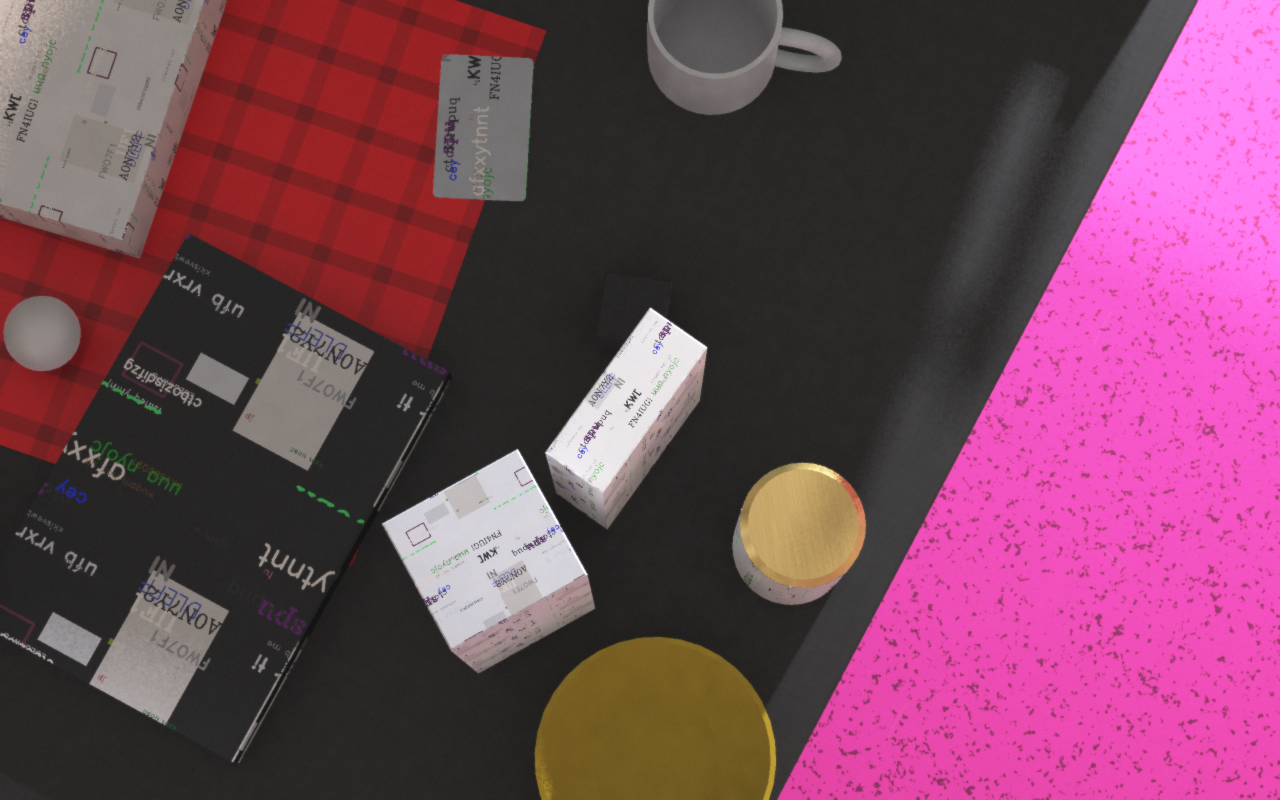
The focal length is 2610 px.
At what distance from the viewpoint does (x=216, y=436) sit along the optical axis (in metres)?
1.470

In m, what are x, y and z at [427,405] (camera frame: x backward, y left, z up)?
(-1.472, 0.120, -0.003)

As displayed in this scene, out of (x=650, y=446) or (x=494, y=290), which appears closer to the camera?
(x=650, y=446)

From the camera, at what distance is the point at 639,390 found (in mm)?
1321

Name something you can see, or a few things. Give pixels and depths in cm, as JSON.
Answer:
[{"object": "can", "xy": [798, 533], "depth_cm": 136.3}, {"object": "card", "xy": [483, 127], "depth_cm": 152.1}]

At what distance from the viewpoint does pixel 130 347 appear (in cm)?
147.8

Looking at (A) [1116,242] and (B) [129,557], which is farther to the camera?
(A) [1116,242]

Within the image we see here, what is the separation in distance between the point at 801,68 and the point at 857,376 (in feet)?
0.593

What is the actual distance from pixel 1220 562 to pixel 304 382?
94.2 centimetres

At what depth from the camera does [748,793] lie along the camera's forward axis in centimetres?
144.3

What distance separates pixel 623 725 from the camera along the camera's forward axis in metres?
1.465

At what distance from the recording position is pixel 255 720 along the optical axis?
1.446 metres

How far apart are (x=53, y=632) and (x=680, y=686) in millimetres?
351

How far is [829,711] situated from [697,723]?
65.9 centimetres

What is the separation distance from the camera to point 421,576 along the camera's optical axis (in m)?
1.266

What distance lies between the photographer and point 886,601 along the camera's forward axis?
212.3 centimetres

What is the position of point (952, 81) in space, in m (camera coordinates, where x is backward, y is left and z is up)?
(-1.527, -0.183, 0.186)

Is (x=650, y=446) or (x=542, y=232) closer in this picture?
(x=650, y=446)
